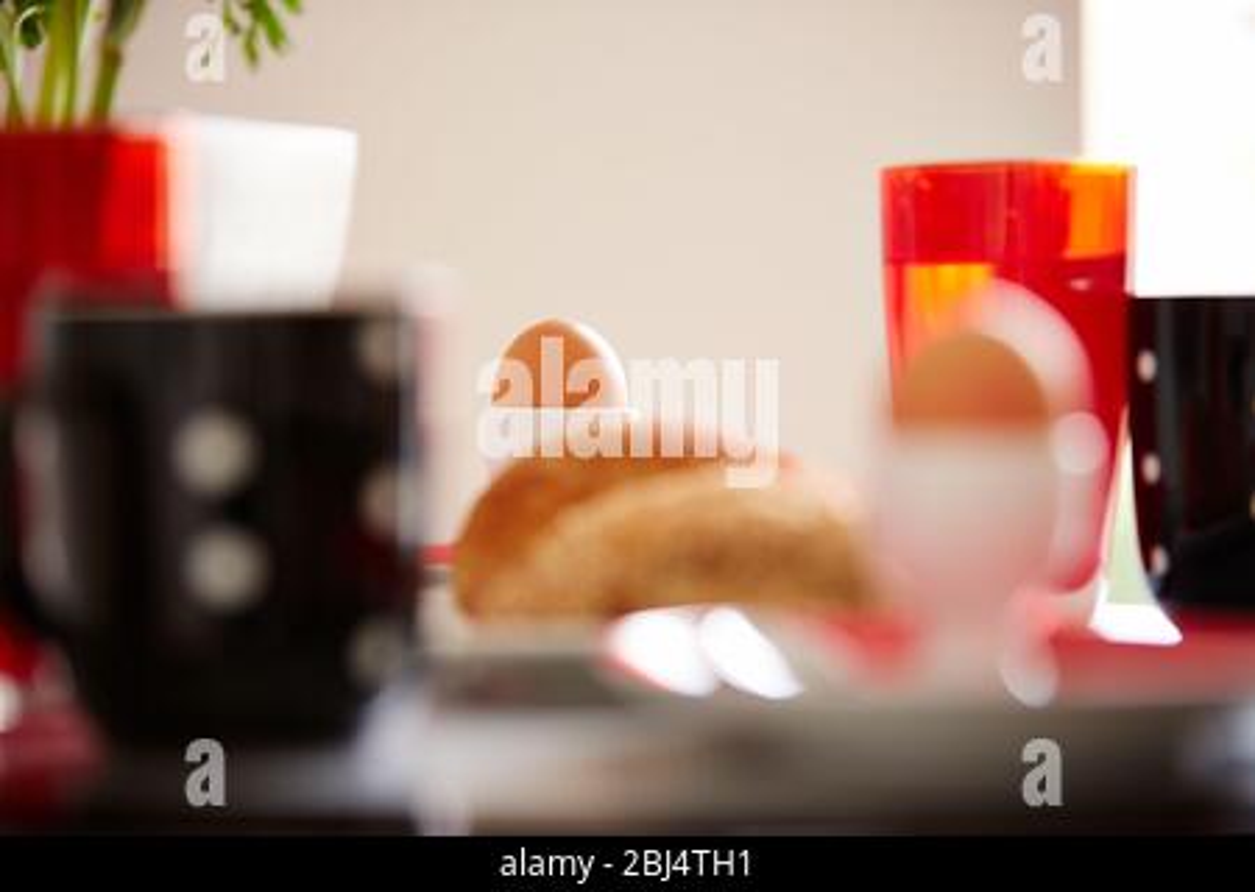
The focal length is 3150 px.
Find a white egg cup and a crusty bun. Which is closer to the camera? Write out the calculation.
White egg cup: pixel (966, 544), depth ~ 74.7 cm
Crusty bun: pixel (653, 539), depth ~ 89.1 cm
Compare the depths: 74.7 < 89.1
Closer: white egg cup
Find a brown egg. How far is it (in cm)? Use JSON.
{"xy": [971, 386], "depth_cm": 74.5}
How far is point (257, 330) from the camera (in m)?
0.741
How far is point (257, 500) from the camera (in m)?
0.745
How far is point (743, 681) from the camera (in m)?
0.796
